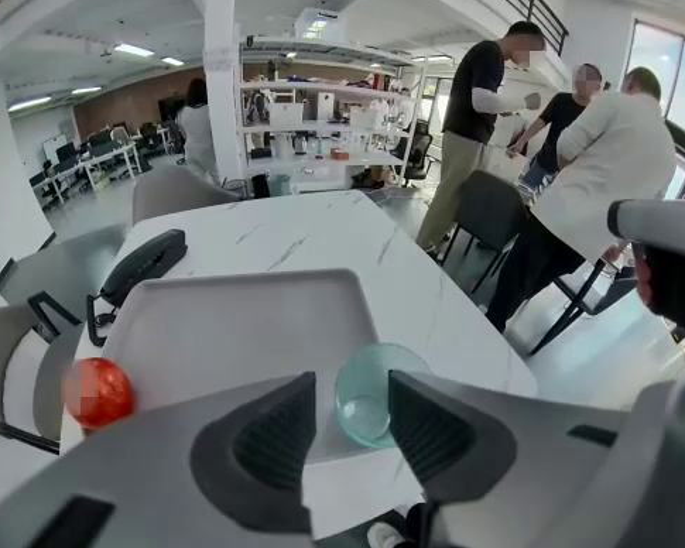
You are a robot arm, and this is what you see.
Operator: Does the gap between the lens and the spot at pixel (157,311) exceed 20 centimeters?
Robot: yep
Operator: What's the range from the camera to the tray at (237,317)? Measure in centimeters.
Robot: 28.5
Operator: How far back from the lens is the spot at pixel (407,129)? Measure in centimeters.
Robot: 228.8
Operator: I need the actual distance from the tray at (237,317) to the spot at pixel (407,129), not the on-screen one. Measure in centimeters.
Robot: 291.2
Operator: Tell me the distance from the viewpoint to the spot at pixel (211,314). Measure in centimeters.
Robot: 28.3
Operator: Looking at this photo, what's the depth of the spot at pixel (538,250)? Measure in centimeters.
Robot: 71.8
